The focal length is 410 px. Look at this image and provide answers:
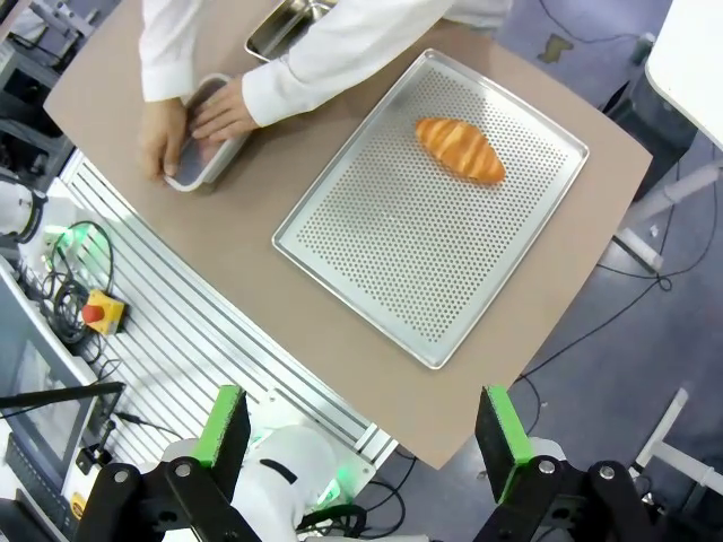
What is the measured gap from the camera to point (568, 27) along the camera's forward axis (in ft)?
4.823

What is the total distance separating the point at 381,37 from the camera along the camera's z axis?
1.392 feet

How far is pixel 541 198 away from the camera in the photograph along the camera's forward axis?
55.3cm

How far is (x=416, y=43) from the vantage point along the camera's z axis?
0.606 m

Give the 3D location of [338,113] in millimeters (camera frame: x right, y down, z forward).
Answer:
(-39, -261, 613)

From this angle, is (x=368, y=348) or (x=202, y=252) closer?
(x=368, y=348)

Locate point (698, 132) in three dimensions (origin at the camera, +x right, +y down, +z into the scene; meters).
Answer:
(1.524, -0.664, 1.325)

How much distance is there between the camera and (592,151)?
1.798 ft

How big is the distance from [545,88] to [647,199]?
2.388 ft

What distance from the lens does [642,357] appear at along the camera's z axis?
4.266 feet

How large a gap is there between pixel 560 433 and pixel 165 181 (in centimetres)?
147.4

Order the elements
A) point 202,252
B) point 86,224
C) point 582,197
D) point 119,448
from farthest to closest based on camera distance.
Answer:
point 86,224
point 119,448
point 202,252
point 582,197

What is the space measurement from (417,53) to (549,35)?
1358 millimetres

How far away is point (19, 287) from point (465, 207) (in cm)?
107.0

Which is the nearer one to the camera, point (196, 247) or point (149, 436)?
point (196, 247)

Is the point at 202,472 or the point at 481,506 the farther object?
the point at 481,506

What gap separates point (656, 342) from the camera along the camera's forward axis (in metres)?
1.295

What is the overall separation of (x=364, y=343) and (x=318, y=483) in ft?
0.809

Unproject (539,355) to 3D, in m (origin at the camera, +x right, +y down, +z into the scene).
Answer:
(0.635, 0.274, 1.371)

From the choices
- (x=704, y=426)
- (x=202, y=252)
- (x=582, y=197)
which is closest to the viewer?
(x=582, y=197)

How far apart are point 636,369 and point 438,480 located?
0.865m

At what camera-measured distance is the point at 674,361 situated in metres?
1.272

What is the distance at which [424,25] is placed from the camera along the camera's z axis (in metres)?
0.432
